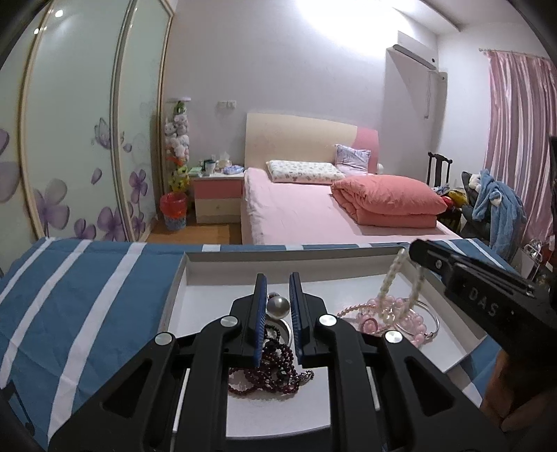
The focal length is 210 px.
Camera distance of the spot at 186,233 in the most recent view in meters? approx. 1.8 m
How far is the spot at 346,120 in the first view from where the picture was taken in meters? approx. 2.1 m
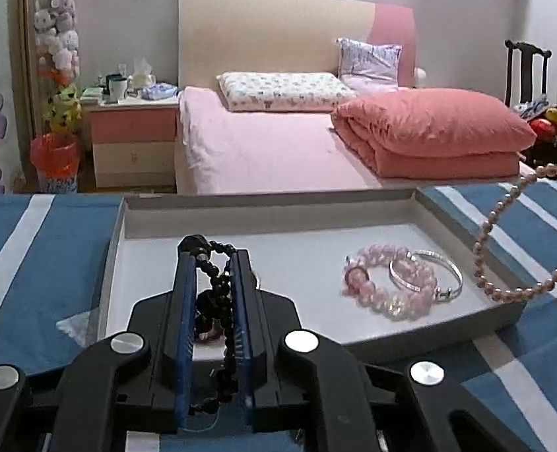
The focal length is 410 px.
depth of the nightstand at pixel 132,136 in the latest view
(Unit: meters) approx. 1.9 m
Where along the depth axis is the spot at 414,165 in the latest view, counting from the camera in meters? approx. 1.3 m
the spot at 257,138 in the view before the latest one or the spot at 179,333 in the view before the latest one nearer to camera the spot at 179,333 in the view before the latest one
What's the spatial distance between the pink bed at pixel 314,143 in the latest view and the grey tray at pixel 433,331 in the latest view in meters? approx. 1.4 m
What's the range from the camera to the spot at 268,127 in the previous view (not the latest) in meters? approx. 2.0 m
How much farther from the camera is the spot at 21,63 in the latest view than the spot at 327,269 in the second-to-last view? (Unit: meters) 1.5 m
